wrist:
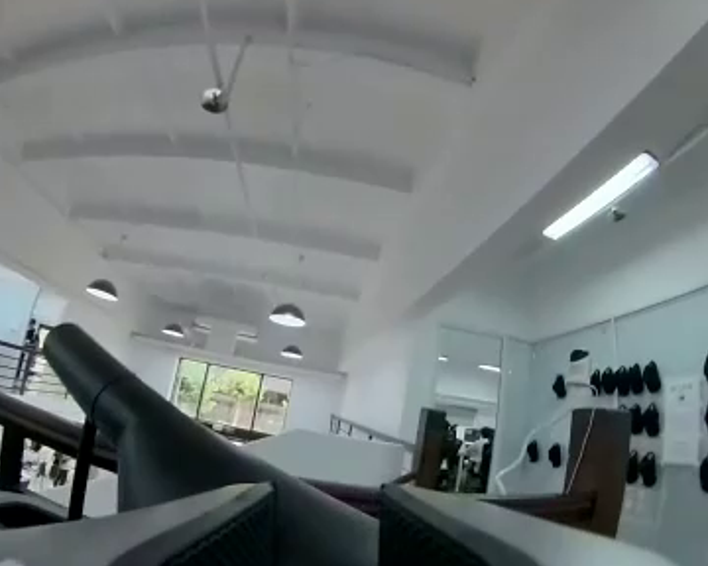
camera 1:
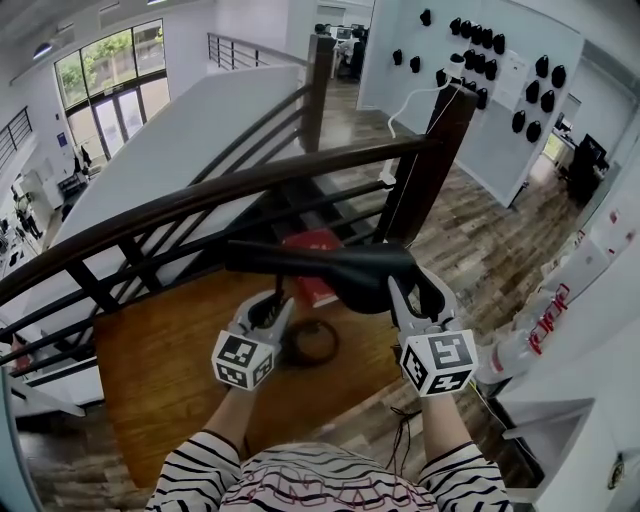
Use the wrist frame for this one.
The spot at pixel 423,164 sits 3.28 metres from the camera.
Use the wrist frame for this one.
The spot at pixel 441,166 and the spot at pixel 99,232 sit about 5.92 metres from each other.
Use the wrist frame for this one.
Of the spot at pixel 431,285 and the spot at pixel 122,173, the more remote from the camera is the spot at pixel 122,173.
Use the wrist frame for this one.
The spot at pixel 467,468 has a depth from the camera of 4.39 metres.
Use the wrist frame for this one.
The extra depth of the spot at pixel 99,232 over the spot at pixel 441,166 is 1.84 metres.
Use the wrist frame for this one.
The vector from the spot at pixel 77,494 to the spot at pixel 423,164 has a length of 3.61 metres.
